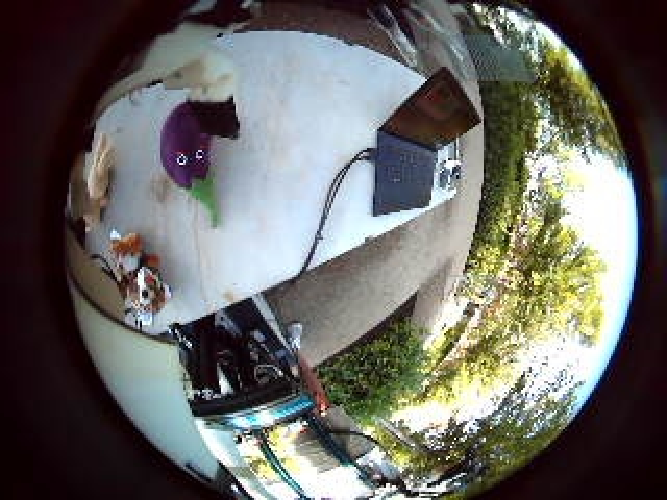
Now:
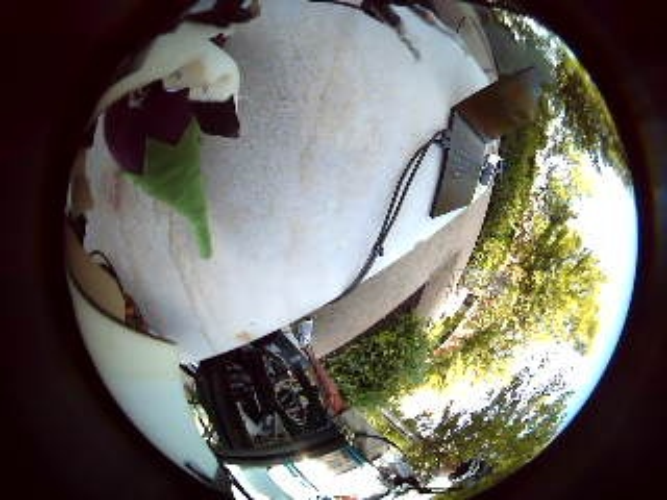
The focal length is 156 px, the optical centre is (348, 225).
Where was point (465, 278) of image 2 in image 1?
[462, 286]
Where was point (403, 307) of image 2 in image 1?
[396, 316]
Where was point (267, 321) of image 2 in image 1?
[246, 285]
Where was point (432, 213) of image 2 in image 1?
[375, 212]
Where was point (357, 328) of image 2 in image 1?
[349, 336]
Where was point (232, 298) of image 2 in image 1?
[223, 261]
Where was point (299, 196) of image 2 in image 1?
[262, 200]
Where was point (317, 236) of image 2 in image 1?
[275, 224]
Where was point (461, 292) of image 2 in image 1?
[461, 302]
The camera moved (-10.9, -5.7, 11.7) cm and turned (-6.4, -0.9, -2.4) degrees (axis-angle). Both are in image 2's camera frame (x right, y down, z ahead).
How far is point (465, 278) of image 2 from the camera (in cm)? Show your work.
Same point in image 1: (462, 286)
Lens distortion: too large to triangulate
Estimated depth ~ 446.2 cm
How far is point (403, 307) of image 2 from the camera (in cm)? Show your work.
Same point in image 1: (396, 316)
Lens distortion: too large to triangulate
Estimated depth ~ 198.6 cm
